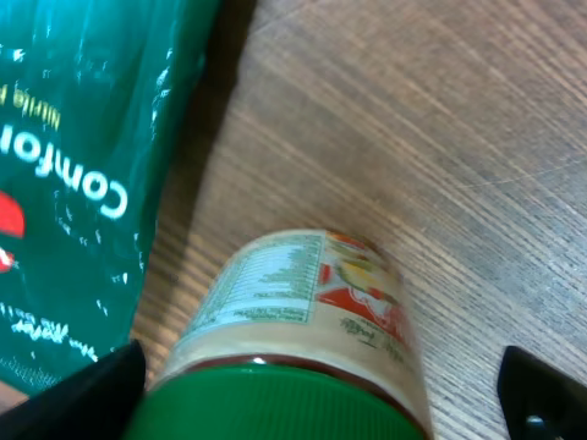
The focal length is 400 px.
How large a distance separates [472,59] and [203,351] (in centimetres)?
9.6

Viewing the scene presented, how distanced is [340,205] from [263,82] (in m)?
0.042

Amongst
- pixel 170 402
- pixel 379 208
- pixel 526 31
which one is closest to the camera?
pixel 170 402

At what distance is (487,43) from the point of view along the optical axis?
0.098m

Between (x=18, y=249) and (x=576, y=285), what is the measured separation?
0.175 m

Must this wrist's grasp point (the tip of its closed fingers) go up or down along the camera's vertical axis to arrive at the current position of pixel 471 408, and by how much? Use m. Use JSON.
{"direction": "down", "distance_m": 0.038}

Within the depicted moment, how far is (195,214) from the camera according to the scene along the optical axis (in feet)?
0.431

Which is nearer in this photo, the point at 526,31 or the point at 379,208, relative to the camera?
the point at 526,31

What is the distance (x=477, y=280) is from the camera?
125 millimetres

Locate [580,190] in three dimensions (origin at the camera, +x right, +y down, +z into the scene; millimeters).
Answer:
(83, -9, 108)

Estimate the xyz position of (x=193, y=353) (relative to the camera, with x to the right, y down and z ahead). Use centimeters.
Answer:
(-2.0, 2.7, 8.2)

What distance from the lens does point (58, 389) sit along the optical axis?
0.072m

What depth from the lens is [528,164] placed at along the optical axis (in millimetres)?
108

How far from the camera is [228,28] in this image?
0.107 metres

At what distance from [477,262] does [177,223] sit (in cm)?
9.8

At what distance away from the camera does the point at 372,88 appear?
0.351 ft

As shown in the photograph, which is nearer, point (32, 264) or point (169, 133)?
point (169, 133)

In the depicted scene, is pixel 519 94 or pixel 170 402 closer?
pixel 170 402

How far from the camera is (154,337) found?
0.516 ft

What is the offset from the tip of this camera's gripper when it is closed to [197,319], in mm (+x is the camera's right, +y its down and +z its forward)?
(-29, -11, 1)

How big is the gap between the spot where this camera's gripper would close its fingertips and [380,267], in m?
0.036

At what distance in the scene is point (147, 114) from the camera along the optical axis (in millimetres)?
102

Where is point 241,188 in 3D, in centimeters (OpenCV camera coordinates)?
(-1.6, -1.0, 12.5)

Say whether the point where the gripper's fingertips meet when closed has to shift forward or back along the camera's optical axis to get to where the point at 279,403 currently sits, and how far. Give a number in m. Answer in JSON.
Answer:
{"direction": "back", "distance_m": 0.029}

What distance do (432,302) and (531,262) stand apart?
0.110 feet

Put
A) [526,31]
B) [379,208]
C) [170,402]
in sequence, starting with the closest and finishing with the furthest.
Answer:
[170,402] < [526,31] < [379,208]

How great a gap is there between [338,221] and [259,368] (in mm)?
62
